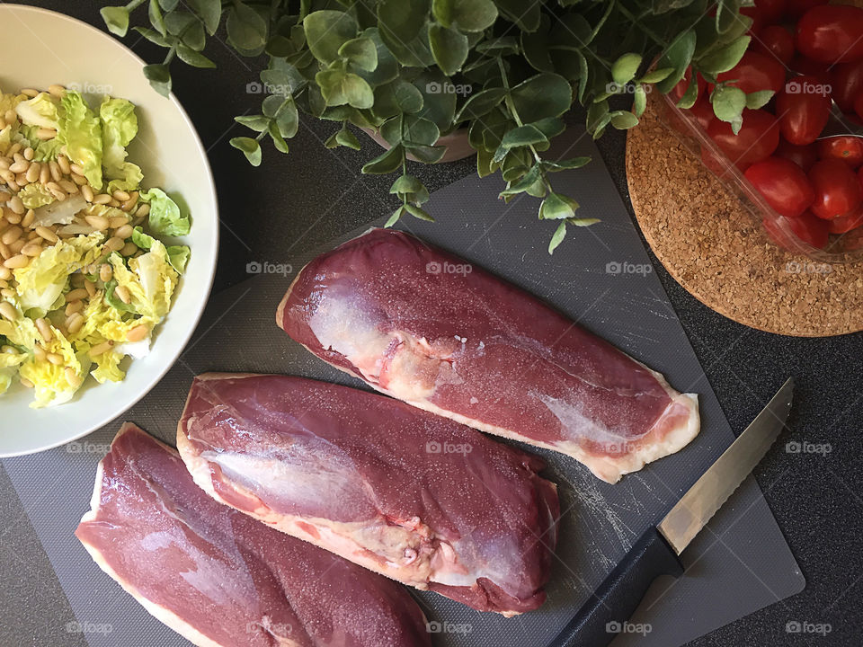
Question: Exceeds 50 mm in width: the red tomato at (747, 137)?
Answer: Nope

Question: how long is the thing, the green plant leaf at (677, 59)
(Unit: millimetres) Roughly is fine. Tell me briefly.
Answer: Looks like 23 mm.

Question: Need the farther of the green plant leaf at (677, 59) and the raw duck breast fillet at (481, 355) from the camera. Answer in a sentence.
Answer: I'd go with the raw duck breast fillet.

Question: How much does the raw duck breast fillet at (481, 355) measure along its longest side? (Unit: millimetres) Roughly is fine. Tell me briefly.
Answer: About 198 mm.

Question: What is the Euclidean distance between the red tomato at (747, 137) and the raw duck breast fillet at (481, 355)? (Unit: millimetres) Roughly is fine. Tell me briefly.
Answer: ~151 mm

